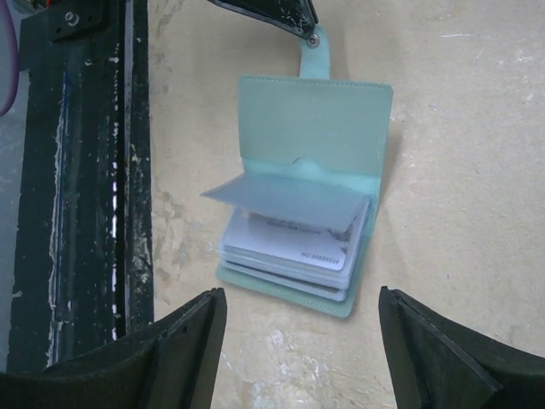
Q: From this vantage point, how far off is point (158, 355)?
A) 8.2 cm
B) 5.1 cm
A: A
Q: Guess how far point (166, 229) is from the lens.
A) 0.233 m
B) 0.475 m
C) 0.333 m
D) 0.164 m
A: C
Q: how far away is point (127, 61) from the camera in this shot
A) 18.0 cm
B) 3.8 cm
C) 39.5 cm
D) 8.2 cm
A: C
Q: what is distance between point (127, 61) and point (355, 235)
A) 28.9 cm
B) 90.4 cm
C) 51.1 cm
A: A
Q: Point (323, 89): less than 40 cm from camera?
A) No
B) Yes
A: B
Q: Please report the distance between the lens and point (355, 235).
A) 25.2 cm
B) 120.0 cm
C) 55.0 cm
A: A
